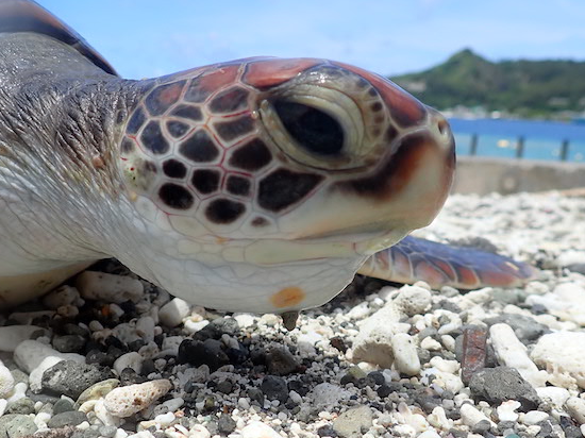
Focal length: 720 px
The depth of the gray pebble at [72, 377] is 7.4 inches.
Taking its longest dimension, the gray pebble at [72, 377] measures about 0.7 inches.
